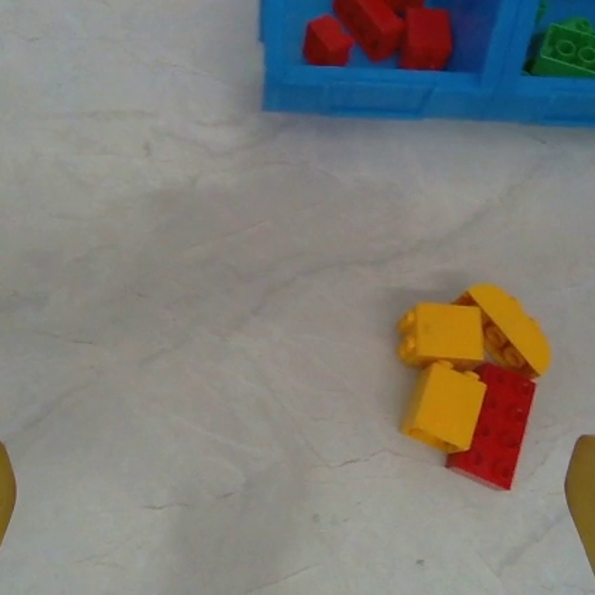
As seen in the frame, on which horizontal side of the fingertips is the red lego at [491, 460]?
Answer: right
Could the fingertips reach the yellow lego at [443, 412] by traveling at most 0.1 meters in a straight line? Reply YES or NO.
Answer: NO
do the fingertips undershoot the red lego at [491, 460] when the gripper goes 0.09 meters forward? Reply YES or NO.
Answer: YES
